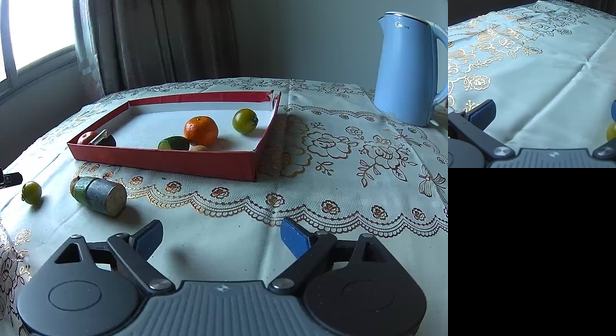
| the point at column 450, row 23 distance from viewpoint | 710 millimeters. |
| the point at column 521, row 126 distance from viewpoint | 171 millimeters. |
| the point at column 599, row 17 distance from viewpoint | 500 millimeters. |
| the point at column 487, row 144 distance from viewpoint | 74 millimeters. |
